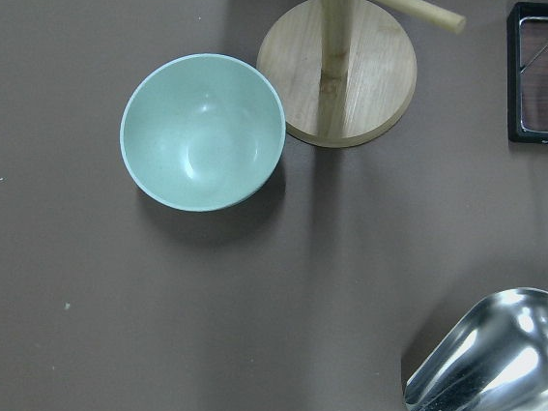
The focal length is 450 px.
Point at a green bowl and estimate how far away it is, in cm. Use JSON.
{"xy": [203, 131], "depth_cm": 41.1}
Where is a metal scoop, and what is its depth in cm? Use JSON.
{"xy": [504, 361], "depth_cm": 34.5}
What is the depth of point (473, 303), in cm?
38.3
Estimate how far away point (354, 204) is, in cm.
40.3
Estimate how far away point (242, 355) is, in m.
0.381
